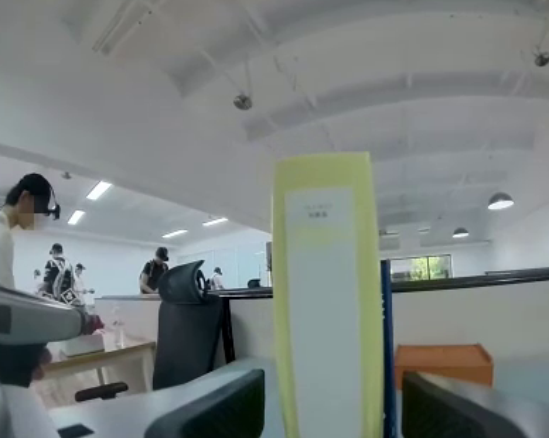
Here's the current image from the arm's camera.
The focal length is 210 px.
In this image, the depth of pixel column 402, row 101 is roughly 269 cm.
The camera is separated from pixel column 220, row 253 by 655 cm.
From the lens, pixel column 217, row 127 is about 352 cm away.
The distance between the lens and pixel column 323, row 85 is 291 cm.
